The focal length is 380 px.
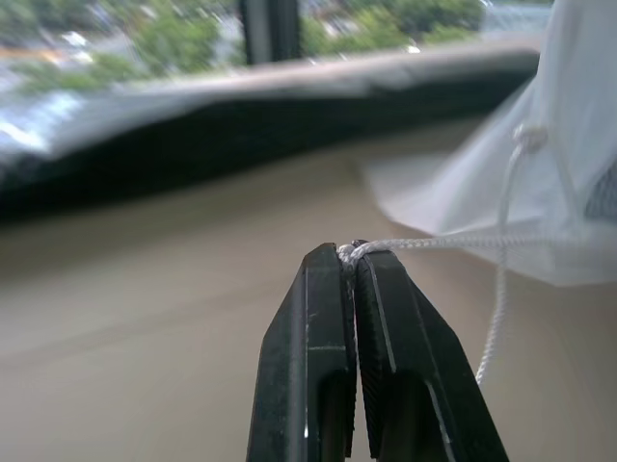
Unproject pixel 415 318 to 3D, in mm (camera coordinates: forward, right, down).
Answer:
(66, 19, 15)

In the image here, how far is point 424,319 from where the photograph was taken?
0.066 meters

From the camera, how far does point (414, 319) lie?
0.066m

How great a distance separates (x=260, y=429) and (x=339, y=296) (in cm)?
2.6

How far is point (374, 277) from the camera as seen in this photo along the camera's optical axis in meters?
0.075

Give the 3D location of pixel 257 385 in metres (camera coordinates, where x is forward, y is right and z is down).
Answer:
(0.059, -0.008, 0.024)

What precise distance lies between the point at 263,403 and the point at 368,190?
21.8 centimetres

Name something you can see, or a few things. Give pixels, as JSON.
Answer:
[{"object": "drawstring bag", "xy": [569, 164]}, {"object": "white cord", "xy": [453, 242]}]

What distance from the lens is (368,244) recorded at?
86 mm

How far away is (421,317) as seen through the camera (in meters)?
0.066

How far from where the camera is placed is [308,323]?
2.56 inches

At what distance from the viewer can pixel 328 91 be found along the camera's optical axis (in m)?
0.287

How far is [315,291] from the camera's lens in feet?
0.235
